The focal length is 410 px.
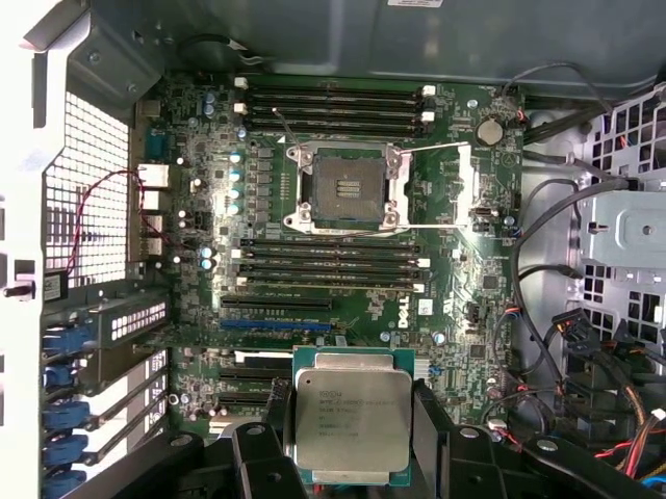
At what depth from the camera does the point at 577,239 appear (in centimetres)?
35.8

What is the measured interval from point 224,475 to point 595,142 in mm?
379

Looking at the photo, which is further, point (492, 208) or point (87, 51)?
point (492, 208)

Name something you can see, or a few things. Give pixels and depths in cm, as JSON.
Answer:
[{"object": "motherboard", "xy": [462, 281], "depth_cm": 34.3}, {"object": "open socket", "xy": [347, 188], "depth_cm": 33.7}, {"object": "cpu", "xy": [349, 422], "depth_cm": 15.0}]

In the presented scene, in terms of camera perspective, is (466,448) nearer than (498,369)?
Yes

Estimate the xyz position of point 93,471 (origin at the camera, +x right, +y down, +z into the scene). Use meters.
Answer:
(-0.139, 0.126, 0.239)

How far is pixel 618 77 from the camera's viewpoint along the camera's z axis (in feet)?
1.038

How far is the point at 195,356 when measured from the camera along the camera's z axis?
34.3 cm

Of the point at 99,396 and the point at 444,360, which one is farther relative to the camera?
the point at 444,360

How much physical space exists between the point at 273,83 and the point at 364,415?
0.279 metres

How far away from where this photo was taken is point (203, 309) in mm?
342

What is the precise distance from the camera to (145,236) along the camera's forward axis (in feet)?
1.062

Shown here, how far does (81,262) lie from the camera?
0.247m

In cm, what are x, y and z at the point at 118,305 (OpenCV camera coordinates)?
(-13.4, 3.0, 25.7)

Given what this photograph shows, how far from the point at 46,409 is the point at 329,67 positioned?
0.295 m

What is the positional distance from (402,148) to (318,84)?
0.085 meters

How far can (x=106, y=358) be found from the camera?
0.786 feet

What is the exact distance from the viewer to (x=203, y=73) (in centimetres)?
33.4
